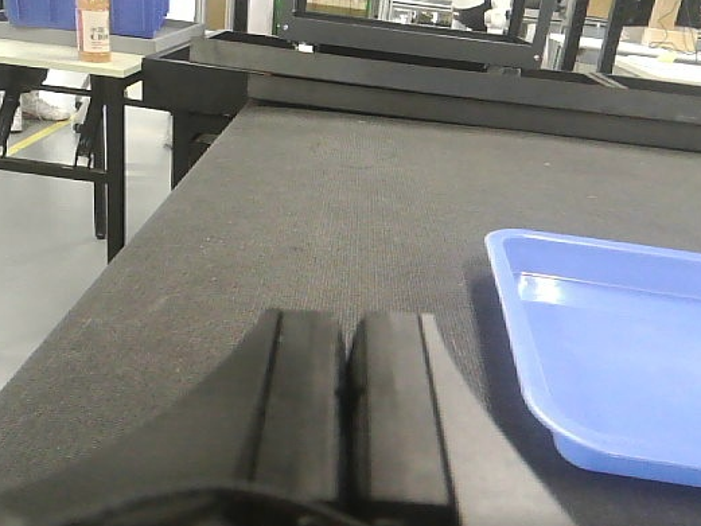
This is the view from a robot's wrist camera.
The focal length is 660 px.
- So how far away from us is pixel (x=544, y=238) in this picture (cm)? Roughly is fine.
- 54cm
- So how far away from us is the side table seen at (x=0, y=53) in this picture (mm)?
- 1330mm
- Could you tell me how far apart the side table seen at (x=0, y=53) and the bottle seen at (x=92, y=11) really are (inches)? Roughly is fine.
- 9in
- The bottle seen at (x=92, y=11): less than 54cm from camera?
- No
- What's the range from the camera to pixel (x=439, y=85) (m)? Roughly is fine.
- 1.01m
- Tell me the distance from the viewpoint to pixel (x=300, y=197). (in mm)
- 645mm
